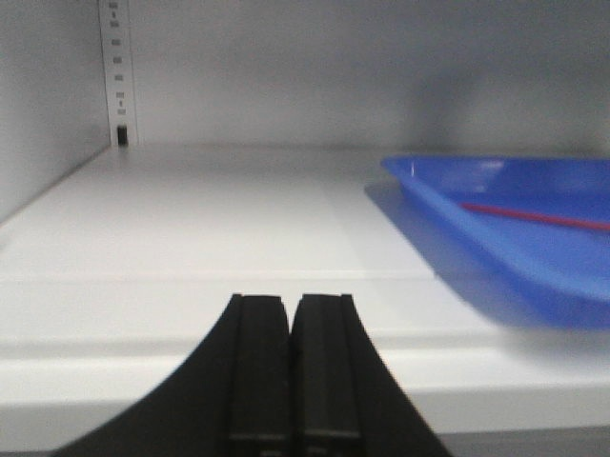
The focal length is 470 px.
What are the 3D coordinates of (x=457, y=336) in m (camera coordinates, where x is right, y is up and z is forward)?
(0.072, -0.058, 0.209)

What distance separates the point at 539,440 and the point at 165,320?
16.7 cm

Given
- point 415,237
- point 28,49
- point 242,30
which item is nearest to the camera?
point 415,237

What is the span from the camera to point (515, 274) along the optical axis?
228 millimetres

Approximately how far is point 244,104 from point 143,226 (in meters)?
0.30

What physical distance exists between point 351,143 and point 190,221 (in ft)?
1.06

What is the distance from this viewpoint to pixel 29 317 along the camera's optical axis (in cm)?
20.9

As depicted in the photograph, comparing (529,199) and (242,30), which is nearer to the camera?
(529,199)

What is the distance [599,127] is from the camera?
624 mm

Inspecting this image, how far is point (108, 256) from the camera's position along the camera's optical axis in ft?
0.89

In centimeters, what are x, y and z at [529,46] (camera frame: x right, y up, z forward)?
(29.2, 19.9, 58.7)

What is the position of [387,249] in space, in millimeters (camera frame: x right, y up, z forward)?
(59, -27, 297)

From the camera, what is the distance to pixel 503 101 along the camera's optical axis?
0.60 metres

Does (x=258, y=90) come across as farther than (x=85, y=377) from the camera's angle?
Yes

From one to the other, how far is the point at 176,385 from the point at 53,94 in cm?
39.8

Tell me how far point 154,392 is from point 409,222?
0.29m

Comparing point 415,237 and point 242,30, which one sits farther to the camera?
point 242,30

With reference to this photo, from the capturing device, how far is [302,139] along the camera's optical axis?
0.60 meters

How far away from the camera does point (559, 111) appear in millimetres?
614

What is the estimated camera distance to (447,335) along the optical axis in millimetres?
209

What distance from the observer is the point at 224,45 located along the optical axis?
1.822 feet

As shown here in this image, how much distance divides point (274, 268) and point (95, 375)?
10.9cm

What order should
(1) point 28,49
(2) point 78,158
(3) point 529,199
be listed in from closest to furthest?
(1) point 28,49
(3) point 529,199
(2) point 78,158
